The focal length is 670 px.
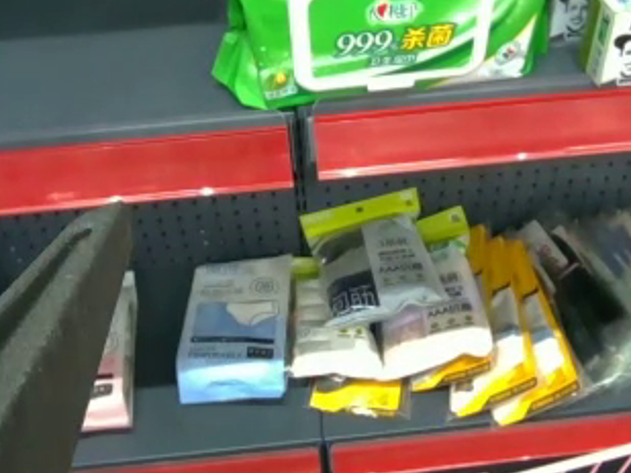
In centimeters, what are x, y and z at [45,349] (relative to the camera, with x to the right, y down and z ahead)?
(-3.7, 1.6, 9.3)

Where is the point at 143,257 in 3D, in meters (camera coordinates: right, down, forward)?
(-0.224, 0.029, 0.895)

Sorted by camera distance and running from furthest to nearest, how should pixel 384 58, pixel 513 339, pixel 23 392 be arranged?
pixel 513 339 > pixel 384 58 > pixel 23 392

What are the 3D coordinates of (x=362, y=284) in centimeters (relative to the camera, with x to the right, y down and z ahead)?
(5.5, 5.5, 76.0)

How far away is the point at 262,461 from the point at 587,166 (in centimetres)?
54.1

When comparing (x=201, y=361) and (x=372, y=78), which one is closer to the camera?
(x=372, y=78)

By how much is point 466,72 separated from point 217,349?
0.457 m

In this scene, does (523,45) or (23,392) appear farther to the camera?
(523,45)

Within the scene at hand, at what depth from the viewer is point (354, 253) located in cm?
81.2

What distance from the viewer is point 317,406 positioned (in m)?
0.745

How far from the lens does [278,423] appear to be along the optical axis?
0.736 metres

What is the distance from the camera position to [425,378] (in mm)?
741

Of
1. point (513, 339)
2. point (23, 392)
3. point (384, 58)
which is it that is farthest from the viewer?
point (513, 339)

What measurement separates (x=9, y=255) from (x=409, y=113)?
64.6 cm

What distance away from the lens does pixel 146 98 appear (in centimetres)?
44.8

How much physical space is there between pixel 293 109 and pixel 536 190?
53.8cm

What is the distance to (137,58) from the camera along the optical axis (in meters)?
0.492

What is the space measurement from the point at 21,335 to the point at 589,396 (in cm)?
73.2

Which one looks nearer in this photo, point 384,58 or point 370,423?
point 384,58

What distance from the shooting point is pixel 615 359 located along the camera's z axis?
72.4 cm

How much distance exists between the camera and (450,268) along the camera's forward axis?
0.787 metres

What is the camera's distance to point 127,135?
422 mm

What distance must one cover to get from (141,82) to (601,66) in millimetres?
299
